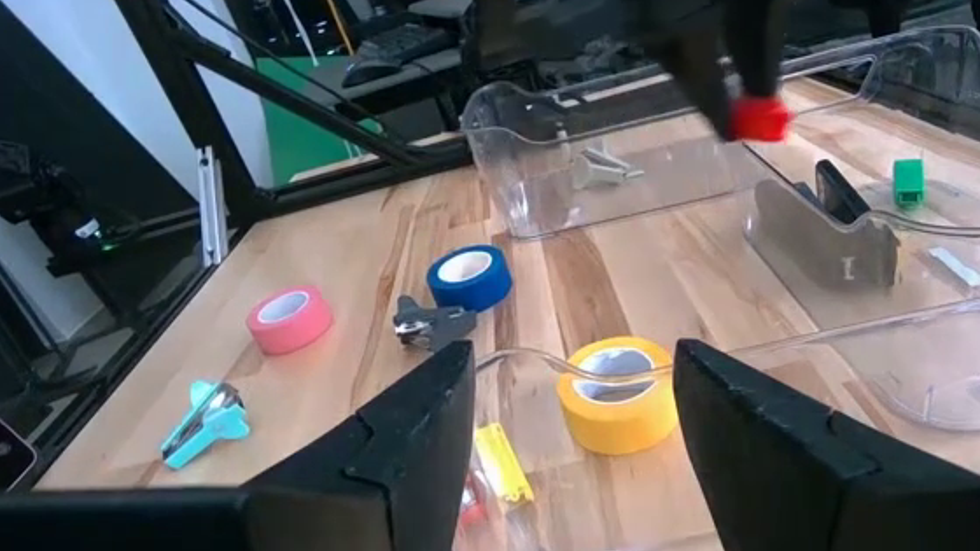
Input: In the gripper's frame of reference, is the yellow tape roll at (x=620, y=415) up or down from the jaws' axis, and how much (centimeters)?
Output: down: 10.4 cm
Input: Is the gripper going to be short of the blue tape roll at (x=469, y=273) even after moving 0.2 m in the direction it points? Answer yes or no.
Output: yes
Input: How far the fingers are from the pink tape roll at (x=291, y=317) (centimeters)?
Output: 37.4 cm
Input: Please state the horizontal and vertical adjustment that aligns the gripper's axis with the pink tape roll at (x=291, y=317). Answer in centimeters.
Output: left: 19.2 cm, then down: 13.2 cm
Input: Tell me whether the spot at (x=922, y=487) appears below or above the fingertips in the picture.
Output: below
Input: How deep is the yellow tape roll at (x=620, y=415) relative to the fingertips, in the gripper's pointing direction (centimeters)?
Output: 13.0 cm
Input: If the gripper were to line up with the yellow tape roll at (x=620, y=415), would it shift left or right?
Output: right
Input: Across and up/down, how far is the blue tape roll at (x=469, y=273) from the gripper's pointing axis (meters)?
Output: left: 0.057 m, then down: 0.105 m
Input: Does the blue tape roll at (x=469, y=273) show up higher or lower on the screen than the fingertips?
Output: higher
